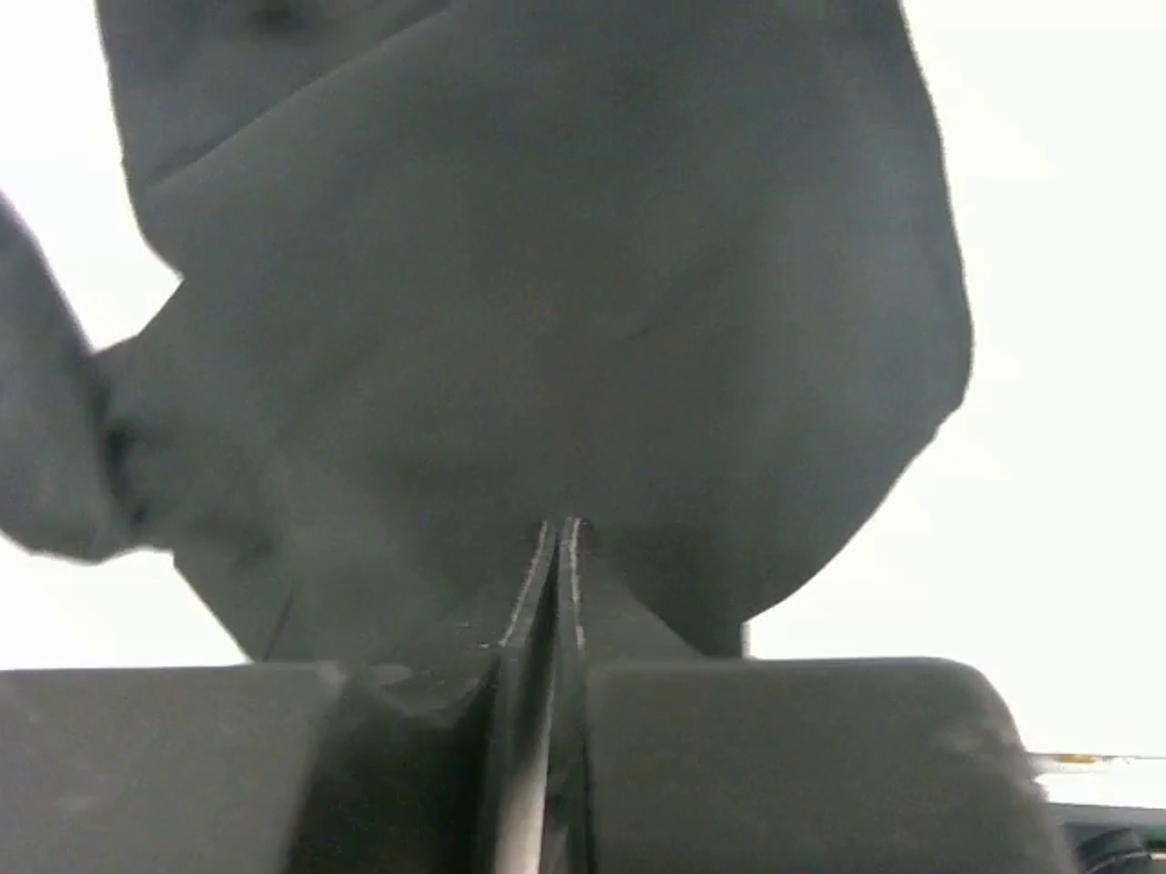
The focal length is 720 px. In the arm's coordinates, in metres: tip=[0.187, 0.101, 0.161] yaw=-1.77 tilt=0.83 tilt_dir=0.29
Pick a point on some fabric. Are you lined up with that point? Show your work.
Fabric: pixel (549, 274)
Spot straight below the gripper: (738, 439)
Error right in the picture ≈ -0.071 m
Error up in the picture ≈ 0.062 m
Picture right, in the arm's axes = (cos(yaw), sin(yaw)) = (cos(-1.77), sin(-1.77)) = (-0.198, -0.980)
Picture up, in the arm's axes = (-sin(yaw), cos(yaw)) = (0.980, -0.198)
Move = error right · picture right + error up · picture up = -0.071 · (-0.198, -0.980) + 0.062 · (0.980, -0.198) = (0.075, 0.057) m
Target = tip + move = (0.187, 0.101) + (0.075, 0.057) = (0.262, 0.158) m
Length of the move = √(0.075² + 0.057²) = 0.094 m
Lined up (within 0.02 m)? 0.094 ≥ 0.02, so no
